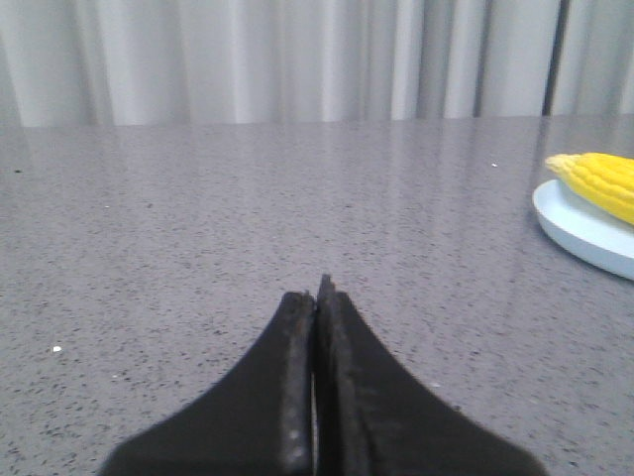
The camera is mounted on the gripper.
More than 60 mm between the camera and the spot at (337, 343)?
yes

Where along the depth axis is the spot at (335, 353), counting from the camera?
Roughly 9 cm from the viewpoint.

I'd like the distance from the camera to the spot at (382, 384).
I'd estimate 8 cm.

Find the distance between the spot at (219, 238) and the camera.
37 cm, roughly.

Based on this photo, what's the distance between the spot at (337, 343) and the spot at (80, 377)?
Approximately 19 cm.

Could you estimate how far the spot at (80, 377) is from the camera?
Maybe 23 cm.

